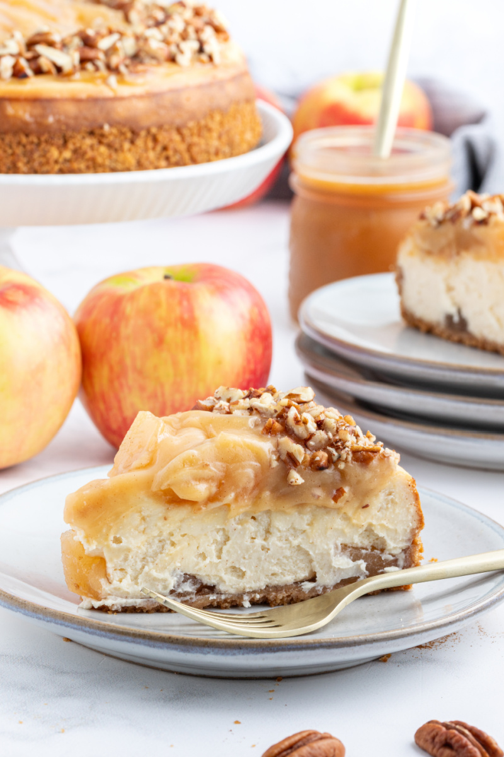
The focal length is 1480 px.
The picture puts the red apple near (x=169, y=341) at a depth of fifty-seven centimetres.
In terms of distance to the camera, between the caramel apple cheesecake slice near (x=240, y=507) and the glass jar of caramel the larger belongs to the glass jar of caramel.
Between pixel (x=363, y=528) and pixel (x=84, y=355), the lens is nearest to pixel (x=363, y=528).
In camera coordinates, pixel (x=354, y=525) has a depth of forty-six centimetres.
